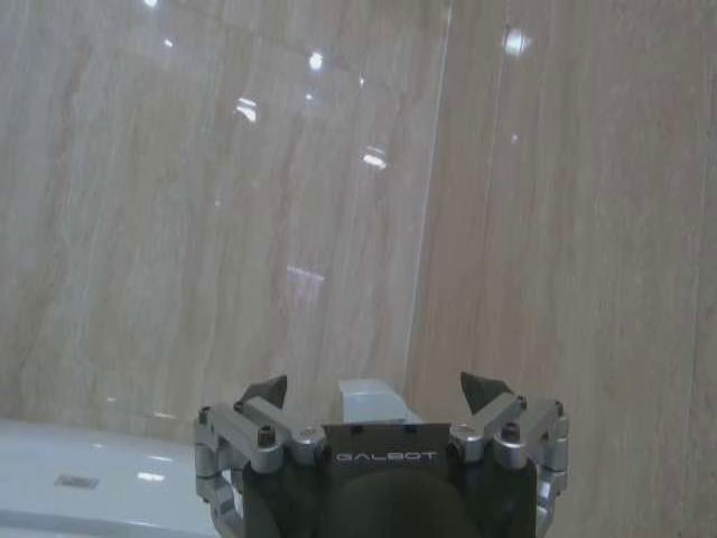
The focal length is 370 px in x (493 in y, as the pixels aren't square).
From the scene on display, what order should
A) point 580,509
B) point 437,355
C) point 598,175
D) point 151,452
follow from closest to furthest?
1. point 580,509
2. point 598,175
3. point 151,452
4. point 437,355

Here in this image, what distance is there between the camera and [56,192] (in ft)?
2.020

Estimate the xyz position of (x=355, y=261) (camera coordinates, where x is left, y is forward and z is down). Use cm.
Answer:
(0.9, 72.0, -2.1)

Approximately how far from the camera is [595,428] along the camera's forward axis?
0.291 meters

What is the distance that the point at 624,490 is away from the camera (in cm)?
26.0

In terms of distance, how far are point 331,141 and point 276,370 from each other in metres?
0.354

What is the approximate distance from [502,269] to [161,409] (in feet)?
1.909

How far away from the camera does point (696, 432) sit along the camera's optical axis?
222 mm

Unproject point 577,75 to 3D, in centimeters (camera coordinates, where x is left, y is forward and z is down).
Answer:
(-23.1, 37.9, -15.9)

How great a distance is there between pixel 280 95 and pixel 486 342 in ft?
1.729

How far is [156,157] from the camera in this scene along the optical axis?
0.654m

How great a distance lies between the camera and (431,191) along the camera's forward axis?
0.754m

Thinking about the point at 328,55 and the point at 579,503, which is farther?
the point at 328,55

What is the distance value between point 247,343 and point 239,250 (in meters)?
0.130

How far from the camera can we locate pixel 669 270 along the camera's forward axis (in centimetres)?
25.4

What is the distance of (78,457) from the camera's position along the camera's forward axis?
17.10 inches

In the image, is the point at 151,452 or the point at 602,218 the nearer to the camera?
the point at 602,218

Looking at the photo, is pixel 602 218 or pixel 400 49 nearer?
pixel 602 218

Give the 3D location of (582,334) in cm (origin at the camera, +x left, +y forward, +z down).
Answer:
(-19.8, 32.0, 4.0)

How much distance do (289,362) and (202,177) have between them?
0.304 metres

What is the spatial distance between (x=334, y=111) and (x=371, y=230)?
199 millimetres

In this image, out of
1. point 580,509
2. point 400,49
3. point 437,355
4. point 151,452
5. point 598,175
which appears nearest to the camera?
point 580,509

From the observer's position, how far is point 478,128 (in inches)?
23.18
